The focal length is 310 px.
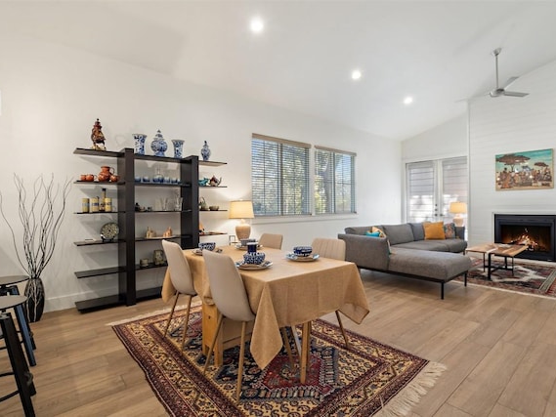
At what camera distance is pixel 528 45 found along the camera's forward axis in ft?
16.5

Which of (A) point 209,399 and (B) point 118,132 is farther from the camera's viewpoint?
(B) point 118,132

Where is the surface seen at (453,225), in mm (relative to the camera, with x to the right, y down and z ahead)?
(3736, 351, 6453)

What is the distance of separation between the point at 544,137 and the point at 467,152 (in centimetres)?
139

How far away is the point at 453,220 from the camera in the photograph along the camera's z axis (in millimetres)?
7001

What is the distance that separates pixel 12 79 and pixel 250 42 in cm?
267

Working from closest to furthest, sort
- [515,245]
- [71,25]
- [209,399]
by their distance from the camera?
1. [209,399]
2. [71,25]
3. [515,245]

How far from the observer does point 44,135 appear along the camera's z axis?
3625 millimetres

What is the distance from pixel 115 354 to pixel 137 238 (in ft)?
5.24

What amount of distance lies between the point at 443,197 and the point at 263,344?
733 cm

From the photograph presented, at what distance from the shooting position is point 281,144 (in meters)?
5.85

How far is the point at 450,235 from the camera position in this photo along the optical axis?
637 cm

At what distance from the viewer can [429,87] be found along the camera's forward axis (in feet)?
19.0

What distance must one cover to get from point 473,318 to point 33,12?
5483 millimetres

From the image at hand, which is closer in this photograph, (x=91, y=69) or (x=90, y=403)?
(x=90, y=403)

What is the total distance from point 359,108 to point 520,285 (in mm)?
4090

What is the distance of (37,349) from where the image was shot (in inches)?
107

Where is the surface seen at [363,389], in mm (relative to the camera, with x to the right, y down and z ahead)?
(555, 1174, 1998)

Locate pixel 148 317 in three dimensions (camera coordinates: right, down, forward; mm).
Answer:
(-1391, 1175, 3384)

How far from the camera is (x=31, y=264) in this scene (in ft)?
11.5

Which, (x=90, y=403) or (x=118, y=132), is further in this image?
(x=118, y=132)

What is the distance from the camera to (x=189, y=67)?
4.32 metres

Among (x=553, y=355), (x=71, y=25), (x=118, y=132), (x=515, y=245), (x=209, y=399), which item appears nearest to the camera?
(x=209, y=399)
